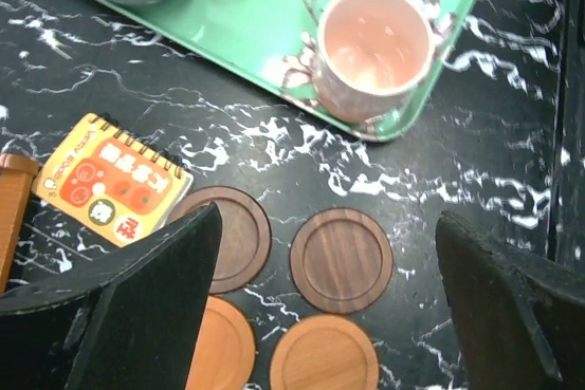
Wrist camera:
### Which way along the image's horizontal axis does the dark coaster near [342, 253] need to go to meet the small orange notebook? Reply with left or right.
Left.

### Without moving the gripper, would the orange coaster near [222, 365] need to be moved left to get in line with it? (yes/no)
No.

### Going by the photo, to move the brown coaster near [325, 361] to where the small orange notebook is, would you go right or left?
Left.

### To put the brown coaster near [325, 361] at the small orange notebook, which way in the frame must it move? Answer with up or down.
Up.

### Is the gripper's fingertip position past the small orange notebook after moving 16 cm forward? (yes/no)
Yes.

